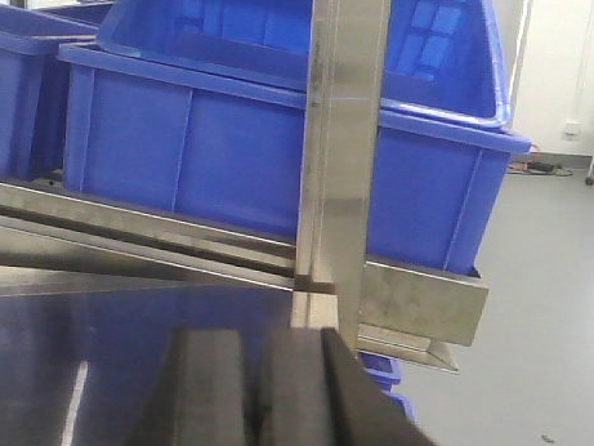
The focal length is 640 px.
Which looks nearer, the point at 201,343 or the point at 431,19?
the point at 201,343

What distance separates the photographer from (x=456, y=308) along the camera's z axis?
634mm

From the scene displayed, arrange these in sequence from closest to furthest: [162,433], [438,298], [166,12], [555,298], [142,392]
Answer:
[162,433], [142,392], [438,298], [166,12], [555,298]

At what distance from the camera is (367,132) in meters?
0.552

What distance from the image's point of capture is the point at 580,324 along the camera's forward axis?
2071 millimetres

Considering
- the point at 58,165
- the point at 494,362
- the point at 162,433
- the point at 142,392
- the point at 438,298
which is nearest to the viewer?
the point at 162,433

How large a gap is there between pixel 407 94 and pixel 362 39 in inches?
13.83

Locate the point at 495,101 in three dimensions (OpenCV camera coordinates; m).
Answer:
(0.192, -0.119, 0.635)

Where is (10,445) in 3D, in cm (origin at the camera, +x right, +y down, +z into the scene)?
(-16.0, 12.4, 35.6)

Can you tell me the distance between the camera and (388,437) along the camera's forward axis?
0.281 ft

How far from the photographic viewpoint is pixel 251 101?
2.017 ft

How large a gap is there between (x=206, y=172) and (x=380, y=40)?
0.222 metres

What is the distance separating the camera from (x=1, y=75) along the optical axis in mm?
626

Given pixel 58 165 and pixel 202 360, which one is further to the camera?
pixel 58 165

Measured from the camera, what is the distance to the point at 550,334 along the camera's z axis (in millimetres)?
1987

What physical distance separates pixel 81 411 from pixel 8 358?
0.087 metres

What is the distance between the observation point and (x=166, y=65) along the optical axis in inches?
23.90

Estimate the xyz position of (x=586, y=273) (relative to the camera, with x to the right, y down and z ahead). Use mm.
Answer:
(1053, 183, 2442)

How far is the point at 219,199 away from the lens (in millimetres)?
652

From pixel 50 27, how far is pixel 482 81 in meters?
0.576

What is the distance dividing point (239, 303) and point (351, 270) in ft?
0.354

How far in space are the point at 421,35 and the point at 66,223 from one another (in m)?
0.519
